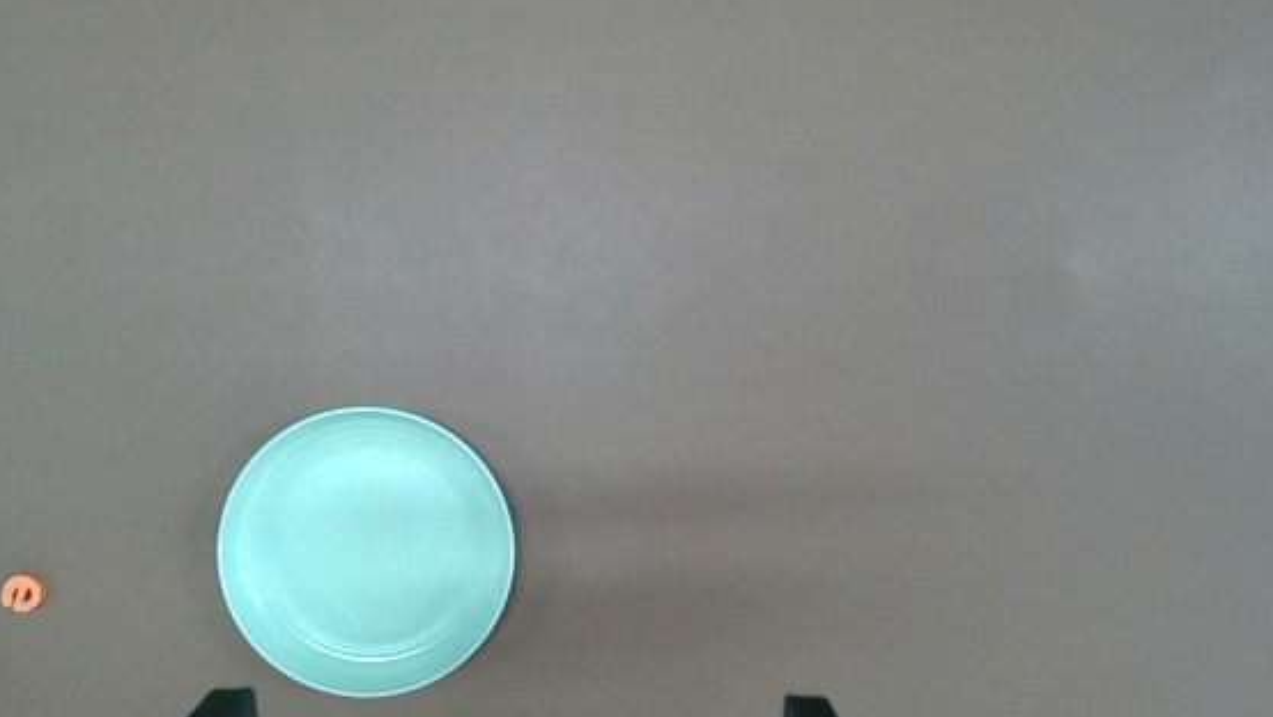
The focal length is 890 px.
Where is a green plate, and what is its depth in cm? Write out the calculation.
Position in the image: (366, 550)
Opposite edges: (217, 552), (515, 552)
Apparent size = 515 − 217 = 298 px
Physical size ≈ 19.9 cm
Distance from the camera = focal length × physical size / apparent size = 890 × 19.9 / 298 = 59.4 cm
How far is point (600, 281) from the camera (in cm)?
62.2
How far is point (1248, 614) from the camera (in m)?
0.661
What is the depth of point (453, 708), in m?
0.630
